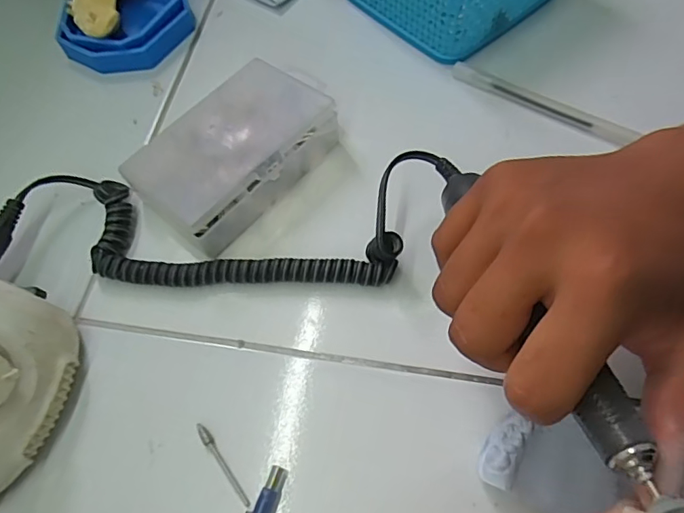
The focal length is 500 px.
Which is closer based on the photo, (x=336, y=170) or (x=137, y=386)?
(x=137, y=386)

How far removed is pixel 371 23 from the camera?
0.380m

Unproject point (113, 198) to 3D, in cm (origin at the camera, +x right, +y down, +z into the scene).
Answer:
(-13.7, -3.5, 30.0)

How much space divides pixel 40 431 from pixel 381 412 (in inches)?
6.42

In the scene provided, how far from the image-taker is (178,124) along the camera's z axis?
30.3cm

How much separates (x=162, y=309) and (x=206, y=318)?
2.6 centimetres

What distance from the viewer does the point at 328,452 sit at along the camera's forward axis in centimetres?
24.3

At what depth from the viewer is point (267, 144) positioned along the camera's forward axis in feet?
0.935

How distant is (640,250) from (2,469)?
0.895 feet

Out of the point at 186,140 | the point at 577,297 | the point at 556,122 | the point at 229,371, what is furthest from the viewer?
the point at 556,122

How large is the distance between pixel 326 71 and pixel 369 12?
57 mm

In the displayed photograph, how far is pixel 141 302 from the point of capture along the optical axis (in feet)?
0.927

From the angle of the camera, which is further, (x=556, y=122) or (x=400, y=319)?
(x=556, y=122)

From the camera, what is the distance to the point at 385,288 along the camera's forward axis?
10.93 inches

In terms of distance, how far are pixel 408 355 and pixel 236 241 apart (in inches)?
4.79

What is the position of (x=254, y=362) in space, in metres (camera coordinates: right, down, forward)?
(-0.047, 0.056, 0.266)

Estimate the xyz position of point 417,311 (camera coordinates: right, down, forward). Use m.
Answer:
(0.041, 0.030, 0.271)

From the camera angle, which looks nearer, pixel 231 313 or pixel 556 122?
pixel 231 313

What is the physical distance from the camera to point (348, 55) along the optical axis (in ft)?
1.236

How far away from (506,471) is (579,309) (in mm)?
100

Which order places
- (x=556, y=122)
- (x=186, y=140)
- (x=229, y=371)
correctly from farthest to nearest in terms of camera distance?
(x=556, y=122)
(x=186, y=140)
(x=229, y=371)

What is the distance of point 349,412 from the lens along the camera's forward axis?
251 millimetres

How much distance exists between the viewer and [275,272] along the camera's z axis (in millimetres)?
279
